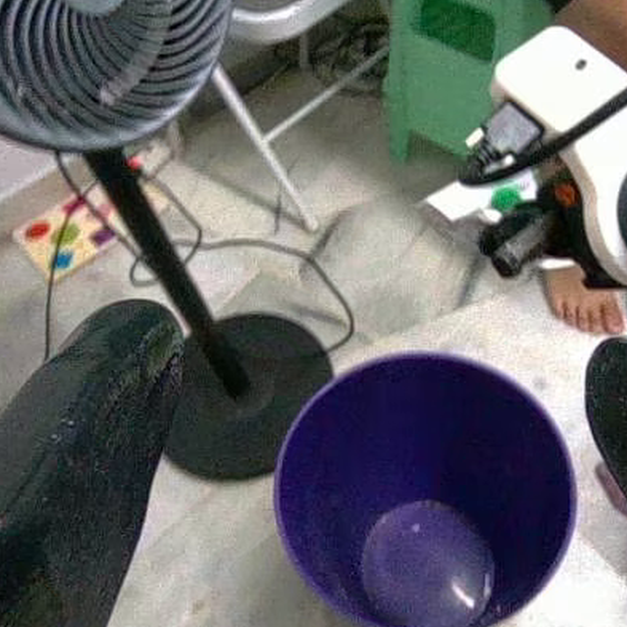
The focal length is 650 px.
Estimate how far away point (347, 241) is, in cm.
112.4
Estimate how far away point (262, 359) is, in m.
0.977
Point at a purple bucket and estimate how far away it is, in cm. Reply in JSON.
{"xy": [425, 485], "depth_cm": 81.1}
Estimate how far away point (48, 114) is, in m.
0.461
